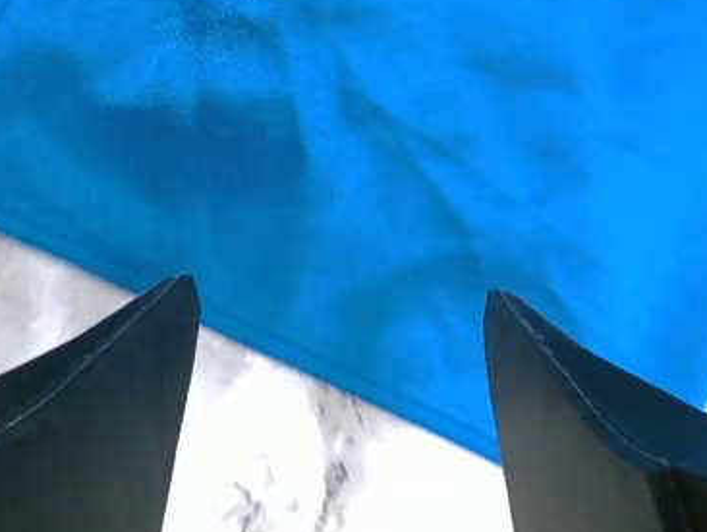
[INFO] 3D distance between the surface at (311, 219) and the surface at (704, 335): 14 cm
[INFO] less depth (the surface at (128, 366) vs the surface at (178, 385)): the surface at (128, 366)
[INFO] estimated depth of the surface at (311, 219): 20 cm
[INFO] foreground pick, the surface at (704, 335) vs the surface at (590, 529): the surface at (590, 529)
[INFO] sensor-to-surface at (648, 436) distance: 8 cm
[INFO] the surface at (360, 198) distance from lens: 20 cm
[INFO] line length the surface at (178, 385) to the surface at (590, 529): 8 cm
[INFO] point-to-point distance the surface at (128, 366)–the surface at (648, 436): 7 cm
